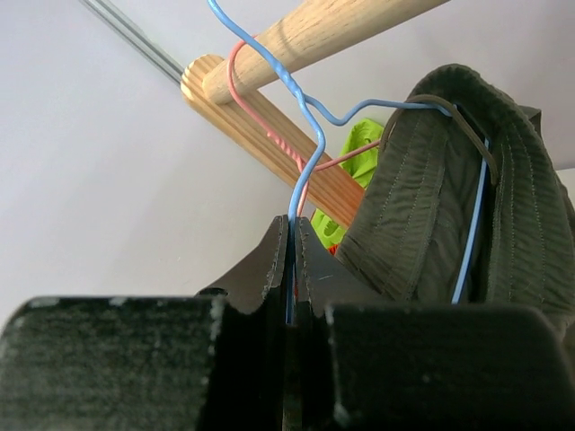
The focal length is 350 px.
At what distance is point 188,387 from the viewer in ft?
0.12

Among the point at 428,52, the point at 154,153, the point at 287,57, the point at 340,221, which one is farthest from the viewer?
the point at 154,153

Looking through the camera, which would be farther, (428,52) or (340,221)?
(428,52)

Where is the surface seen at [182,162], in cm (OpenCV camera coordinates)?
(-25.3, -6.6, 83.4)

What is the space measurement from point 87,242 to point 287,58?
25.88 inches

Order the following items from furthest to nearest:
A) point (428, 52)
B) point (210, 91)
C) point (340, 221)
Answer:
point (428, 52) → point (340, 221) → point (210, 91)

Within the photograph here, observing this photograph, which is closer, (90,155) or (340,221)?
(340,221)

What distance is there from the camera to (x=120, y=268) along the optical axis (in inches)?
27.82

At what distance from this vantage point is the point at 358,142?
0.76m

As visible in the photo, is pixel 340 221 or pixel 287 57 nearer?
pixel 287 57

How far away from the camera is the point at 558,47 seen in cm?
47.2

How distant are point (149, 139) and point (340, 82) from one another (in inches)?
17.42

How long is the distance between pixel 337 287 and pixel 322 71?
628 millimetres

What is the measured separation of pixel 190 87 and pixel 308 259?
0.721 ft

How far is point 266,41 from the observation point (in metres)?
0.19

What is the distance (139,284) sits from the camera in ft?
2.38

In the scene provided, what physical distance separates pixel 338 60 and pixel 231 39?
227 mm

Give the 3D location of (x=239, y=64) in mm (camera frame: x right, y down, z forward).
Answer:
(-32, -79, 225)

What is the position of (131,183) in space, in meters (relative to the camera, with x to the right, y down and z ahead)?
(-0.340, -0.011, 0.751)

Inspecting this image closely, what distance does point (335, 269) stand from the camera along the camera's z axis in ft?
0.30

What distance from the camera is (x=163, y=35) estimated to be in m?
0.77

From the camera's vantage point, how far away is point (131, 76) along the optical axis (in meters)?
0.79

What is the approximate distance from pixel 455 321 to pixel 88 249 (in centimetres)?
76.9
